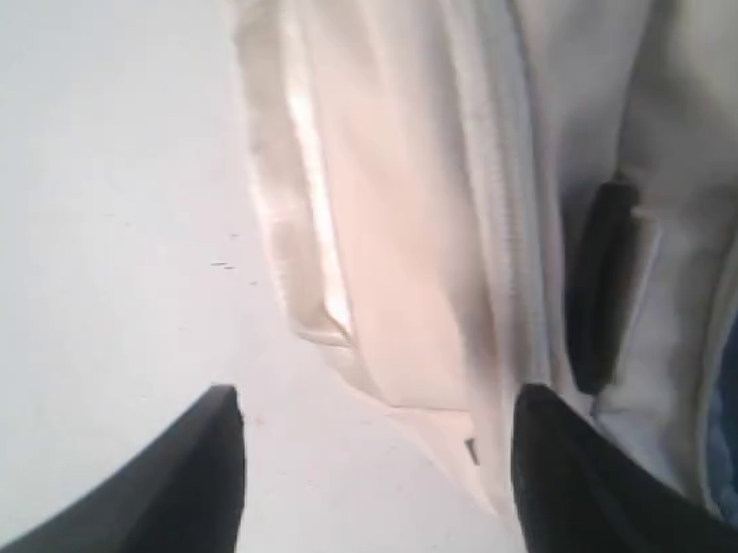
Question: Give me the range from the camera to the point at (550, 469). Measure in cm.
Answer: 9.8 cm.

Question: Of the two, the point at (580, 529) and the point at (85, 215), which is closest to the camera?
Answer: The point at (580, 529).

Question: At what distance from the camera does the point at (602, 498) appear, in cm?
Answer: 8.1 cm.

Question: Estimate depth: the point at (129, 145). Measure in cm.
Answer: 31.2 cm.

